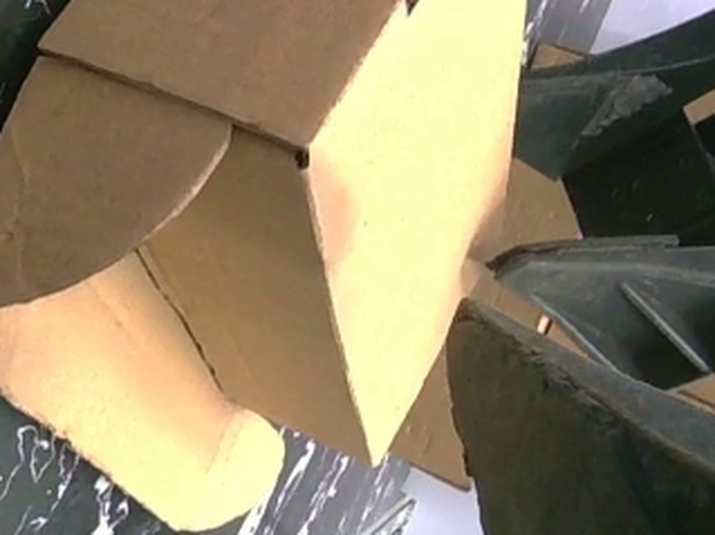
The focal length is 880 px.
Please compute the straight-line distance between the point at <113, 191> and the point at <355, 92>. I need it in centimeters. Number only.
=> 3.8
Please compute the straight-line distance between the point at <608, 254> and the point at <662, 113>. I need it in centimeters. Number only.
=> 8.4
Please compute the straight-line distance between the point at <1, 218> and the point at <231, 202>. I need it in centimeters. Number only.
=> 3.8
